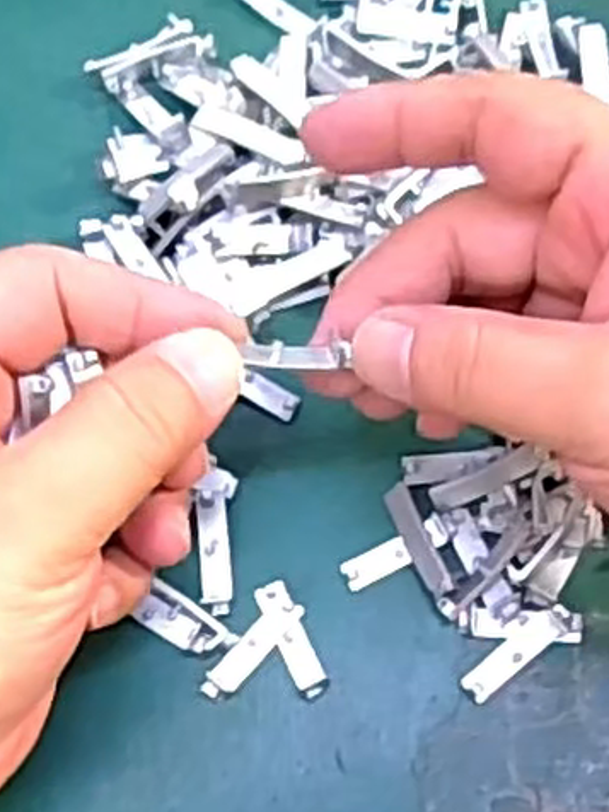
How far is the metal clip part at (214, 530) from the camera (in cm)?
27.6
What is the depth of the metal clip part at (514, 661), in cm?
27.3
